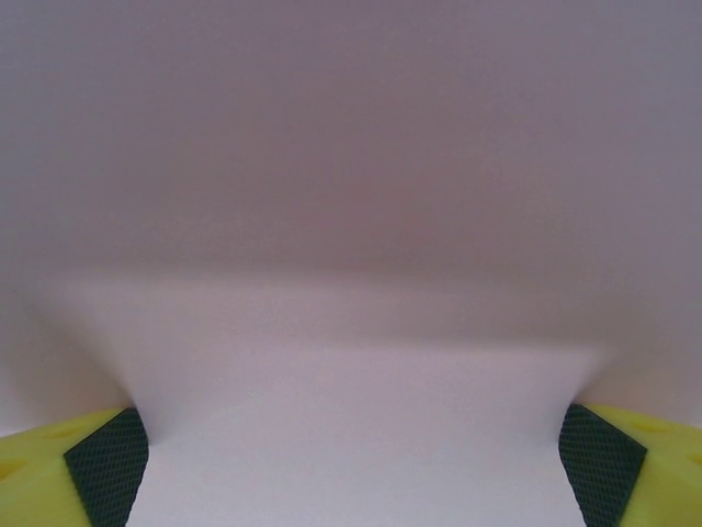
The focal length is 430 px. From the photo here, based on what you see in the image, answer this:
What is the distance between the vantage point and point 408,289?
7.5 centimetres

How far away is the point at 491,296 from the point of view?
2.98 inches

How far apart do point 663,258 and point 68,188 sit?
97 millimetres

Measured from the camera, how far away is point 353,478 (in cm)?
10.1

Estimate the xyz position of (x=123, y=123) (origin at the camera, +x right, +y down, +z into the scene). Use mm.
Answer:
(-32, -20, 61)

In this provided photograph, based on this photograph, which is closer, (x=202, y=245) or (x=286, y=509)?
(x=202, y=245)

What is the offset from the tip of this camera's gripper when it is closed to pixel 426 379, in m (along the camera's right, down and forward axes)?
(0.014, -0.012, -0.007)

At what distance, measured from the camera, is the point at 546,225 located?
0.227ft

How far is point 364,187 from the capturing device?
0.217 ft

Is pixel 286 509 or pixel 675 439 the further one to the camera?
pixel 286 509

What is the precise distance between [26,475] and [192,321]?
3.2 centimetres

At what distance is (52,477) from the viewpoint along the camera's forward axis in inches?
2.59

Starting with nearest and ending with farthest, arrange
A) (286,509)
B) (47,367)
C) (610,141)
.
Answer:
(610,141) → (47,367) → (286,509)

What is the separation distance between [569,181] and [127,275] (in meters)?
0.07

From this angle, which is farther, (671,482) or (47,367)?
(47,367)

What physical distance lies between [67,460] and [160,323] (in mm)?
26

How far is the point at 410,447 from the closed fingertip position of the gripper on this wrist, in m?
0.01

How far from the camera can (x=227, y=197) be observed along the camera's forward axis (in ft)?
0.22

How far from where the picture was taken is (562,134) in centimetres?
6.2

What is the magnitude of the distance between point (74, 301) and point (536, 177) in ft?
0.27

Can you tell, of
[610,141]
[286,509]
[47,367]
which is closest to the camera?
[610,141]

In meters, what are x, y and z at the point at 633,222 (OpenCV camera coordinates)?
(0.046, -0.007, 0.069)

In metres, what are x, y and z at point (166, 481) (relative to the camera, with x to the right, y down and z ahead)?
(-0.043, 0.052, 0.102)

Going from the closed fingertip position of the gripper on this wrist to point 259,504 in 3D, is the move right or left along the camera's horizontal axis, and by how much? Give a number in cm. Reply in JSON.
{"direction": "left", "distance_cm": 2.3}

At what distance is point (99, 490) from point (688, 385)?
116mm

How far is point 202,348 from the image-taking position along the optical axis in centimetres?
8.2

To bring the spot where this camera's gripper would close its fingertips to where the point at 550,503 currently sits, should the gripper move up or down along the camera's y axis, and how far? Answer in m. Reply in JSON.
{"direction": "down", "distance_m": 0.024}
